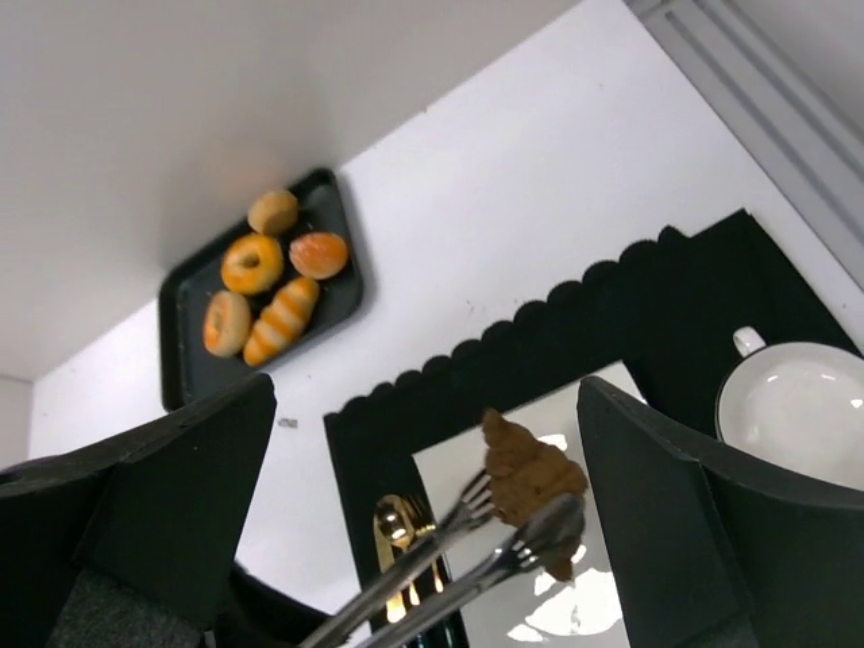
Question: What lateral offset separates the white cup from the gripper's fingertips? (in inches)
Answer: right by 10

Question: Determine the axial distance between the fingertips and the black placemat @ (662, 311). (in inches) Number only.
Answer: 9

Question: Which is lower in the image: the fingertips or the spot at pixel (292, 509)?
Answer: the spot at pixel (292, 509)

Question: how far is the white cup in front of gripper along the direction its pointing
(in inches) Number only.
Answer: 5

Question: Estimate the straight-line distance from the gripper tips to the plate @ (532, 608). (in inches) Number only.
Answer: 14

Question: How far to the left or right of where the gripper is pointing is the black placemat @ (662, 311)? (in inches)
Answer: right by 8

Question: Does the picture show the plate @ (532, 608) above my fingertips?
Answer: no

